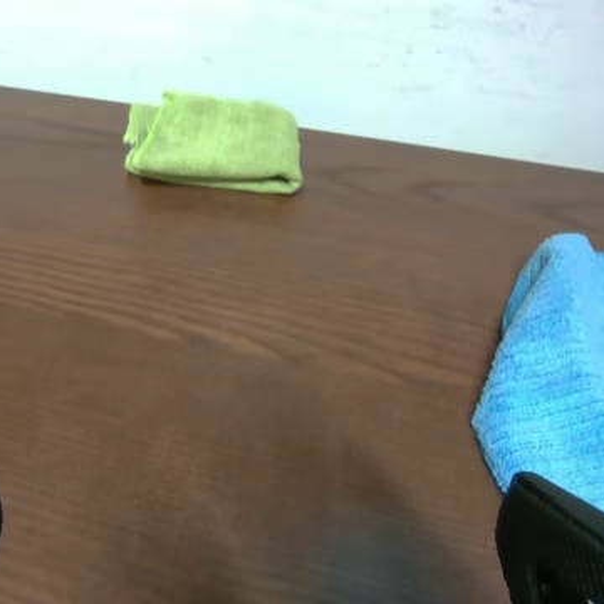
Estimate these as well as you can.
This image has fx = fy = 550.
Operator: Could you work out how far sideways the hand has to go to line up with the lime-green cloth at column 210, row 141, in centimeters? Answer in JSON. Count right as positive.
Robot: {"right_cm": -3.0}
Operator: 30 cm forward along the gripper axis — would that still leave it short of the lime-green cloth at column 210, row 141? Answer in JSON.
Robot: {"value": true}
